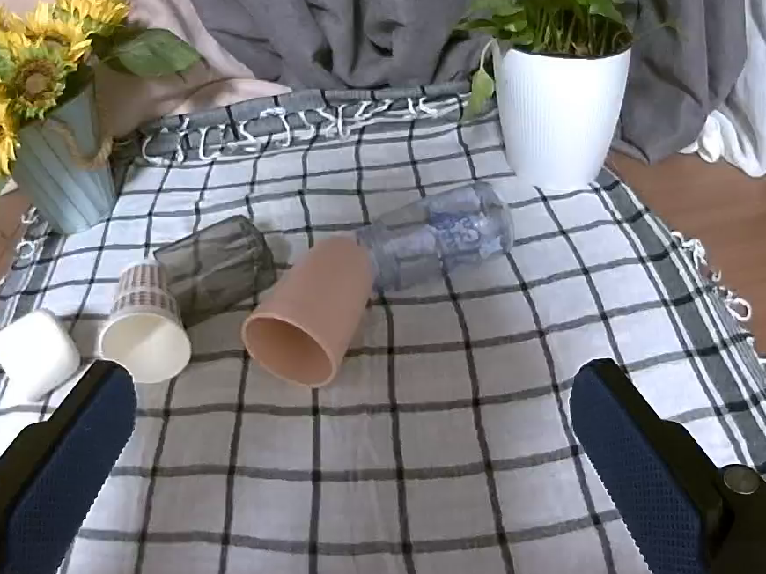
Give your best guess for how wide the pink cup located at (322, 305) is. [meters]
0.07
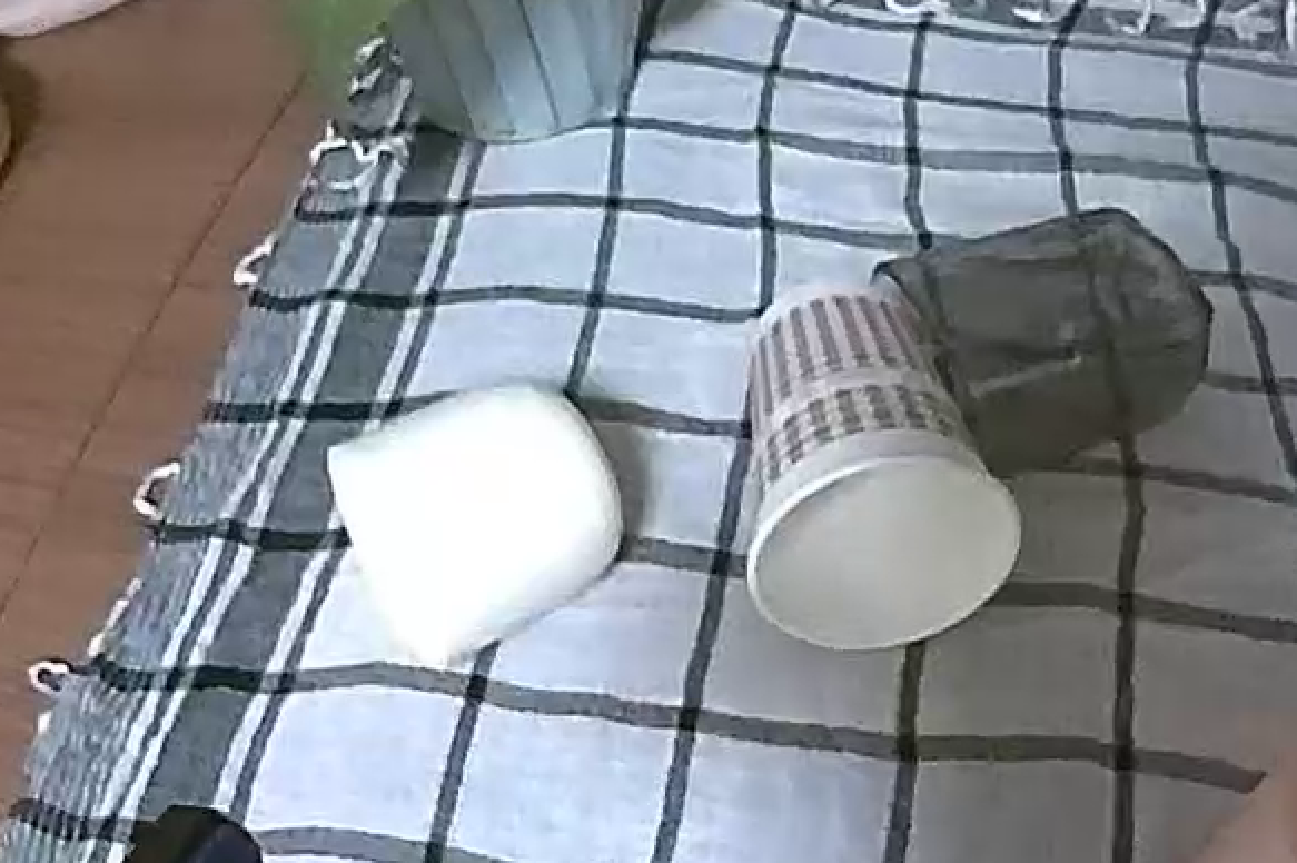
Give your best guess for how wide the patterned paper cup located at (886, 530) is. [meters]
0.06
